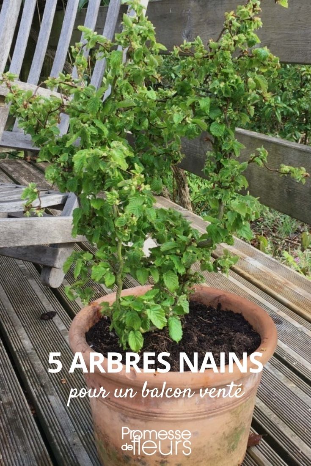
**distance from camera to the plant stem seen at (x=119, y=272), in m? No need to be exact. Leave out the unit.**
1.5

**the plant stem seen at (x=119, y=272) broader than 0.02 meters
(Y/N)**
N.

